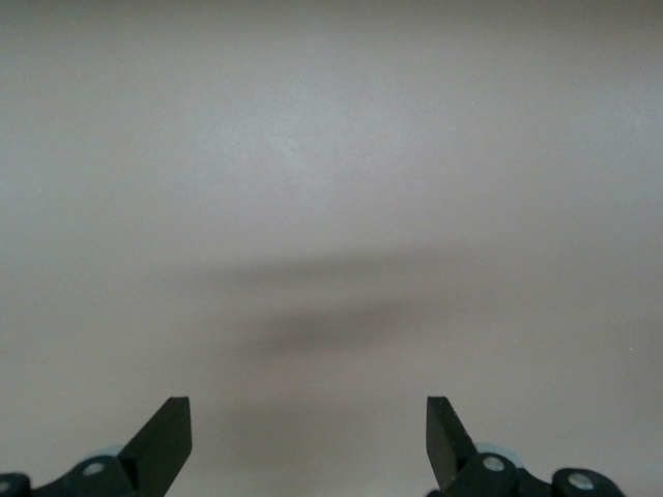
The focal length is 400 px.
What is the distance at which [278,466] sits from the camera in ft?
1.884

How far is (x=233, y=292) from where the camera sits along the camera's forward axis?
53.9cm

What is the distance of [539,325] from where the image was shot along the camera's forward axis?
0.561 metres

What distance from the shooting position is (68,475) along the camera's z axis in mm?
100

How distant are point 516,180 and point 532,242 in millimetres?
88

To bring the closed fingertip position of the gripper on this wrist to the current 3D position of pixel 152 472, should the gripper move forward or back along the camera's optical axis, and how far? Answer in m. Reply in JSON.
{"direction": "back", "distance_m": 0.044}

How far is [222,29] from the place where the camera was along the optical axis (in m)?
0.493

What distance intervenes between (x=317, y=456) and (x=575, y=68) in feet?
2.072

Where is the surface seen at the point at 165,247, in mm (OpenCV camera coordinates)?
(-223, -7, 527)

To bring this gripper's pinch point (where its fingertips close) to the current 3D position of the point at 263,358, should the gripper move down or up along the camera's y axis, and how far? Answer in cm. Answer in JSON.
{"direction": "down", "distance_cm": 8.3}

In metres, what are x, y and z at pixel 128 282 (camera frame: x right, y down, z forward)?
(-0.274, 0.039, 0.531)

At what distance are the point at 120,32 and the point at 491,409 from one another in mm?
702

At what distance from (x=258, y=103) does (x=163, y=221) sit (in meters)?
0.196

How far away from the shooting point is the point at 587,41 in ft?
1.679

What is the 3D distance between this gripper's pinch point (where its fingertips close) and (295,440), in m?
0.457

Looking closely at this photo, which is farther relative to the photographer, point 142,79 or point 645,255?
point 645,255

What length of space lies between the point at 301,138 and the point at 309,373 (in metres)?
0.317

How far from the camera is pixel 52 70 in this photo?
1.614ft

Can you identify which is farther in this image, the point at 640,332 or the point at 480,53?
the point at 640,332

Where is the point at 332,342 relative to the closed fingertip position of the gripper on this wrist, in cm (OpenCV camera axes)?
(0.7, 6.1, 38.9)

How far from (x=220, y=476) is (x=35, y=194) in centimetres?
45.8

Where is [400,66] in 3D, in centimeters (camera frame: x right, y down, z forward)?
(8.3, -23.7, 50.7)

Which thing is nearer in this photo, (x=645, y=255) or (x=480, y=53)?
(x=480, y=53)

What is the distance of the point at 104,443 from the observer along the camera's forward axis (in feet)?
1.828

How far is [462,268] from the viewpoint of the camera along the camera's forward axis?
546 mm
